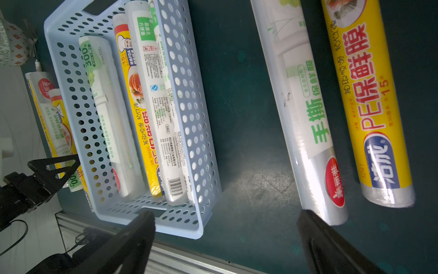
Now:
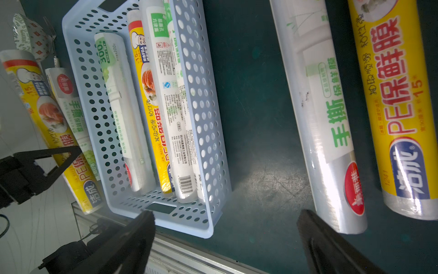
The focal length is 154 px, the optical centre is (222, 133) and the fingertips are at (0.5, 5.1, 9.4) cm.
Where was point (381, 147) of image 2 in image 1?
[357, 142]
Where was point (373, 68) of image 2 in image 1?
[347, 70]
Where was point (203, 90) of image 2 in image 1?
[190, 92]
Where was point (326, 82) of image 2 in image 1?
[305, 82]
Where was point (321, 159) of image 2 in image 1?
[303, 156]
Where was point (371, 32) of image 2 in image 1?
[343, 37]
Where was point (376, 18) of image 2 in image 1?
[346, 24]
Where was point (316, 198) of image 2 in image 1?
[301, 193]
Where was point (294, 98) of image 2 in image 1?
[277, 98]
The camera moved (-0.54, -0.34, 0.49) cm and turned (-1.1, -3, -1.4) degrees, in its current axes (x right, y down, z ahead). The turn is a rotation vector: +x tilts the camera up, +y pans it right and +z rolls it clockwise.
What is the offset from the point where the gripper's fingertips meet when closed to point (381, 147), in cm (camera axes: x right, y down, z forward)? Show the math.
In image 1: (357, 142)
Lens distortion: small
Corrected for the turn = (357, 142) rotated by (1.1, 3, 1.4) degrees = (372, 143)
Disparity in x = 372 − 381 = -9 px, too small to triangulate
Depth by eye ≈ 15.1 cm
Right of the camera = (x − centre x) × depth ÷ focal length = (381 − 222) × 15.1 ÷ 154 = 15.6 cm
Down from the camera = (y − centre y) × depth ÷ focal length = (147 − 133) × 15.1 ÷ 154 = 1.4 cm
From the fingertips = (right, down, depth) − fingertips = (15.6, 1.4, 15.1) − (0.5, 5.1, 9.4) = (15.1, -3.7, 5.7) cm
Between the fingers? no
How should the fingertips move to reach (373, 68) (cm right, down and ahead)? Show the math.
In image 1: (347, 70)
Lens distortion: small
Corrected for the turn = (347, 70) rotated by (1.1, 3, 1.4) degrees = (364, 67)
Disparity in x = 364 − 373 = -9 px, too small to triangulate
Depth by eye ≈ 14.2 cm
Right of the camera ≈ 14.0 cm
Down from the camera ≈ -5.6 cm
From the fingertips = (right, down, depth) − fingertips = (14.0, -5.6, 14.2) − (0.5, 5.1, 9.4) = (13.5, -10.7, 4.8) cm
Between the fingers? no
